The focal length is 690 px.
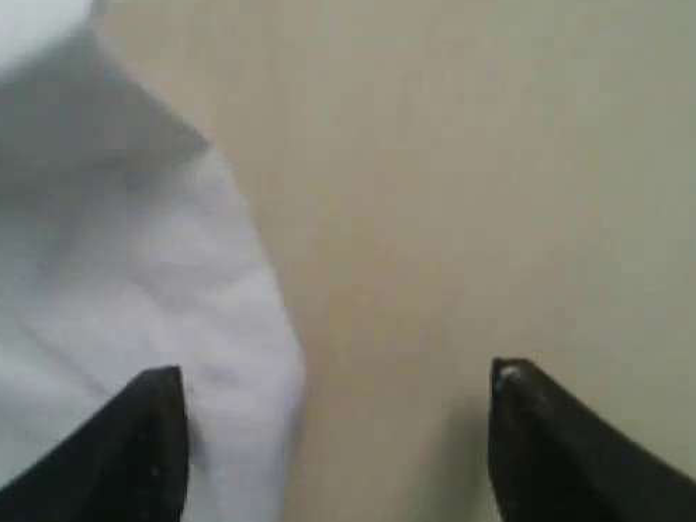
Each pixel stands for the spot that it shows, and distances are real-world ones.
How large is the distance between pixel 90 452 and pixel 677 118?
108 mm

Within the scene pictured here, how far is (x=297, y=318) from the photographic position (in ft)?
0.437

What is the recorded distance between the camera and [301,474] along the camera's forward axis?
0.479 feet

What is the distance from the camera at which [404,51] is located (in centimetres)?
11.6

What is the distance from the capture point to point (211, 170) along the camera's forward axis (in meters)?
0.122

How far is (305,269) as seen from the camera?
0.130 metres

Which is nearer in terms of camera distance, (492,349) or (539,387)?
(539,387)

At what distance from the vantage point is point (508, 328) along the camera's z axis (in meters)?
0.137

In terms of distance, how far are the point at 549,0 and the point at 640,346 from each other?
0.226 feet

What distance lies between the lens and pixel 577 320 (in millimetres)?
137

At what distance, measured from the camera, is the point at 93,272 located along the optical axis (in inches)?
4.93

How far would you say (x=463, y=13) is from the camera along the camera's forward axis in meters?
0.114

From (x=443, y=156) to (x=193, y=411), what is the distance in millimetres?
66

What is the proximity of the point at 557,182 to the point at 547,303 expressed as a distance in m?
0.024

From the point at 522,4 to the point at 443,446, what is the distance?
8.7cm

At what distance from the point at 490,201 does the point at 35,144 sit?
8.0 cm

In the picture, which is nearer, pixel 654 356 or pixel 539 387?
pixel 539 387

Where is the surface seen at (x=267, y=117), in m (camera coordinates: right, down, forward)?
(-0.014, -0.025, 0.119)

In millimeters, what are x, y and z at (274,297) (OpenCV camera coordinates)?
(-14, 7, 130)

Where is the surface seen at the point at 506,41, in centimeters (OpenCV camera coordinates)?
(2.7, -3.7, 11.6)
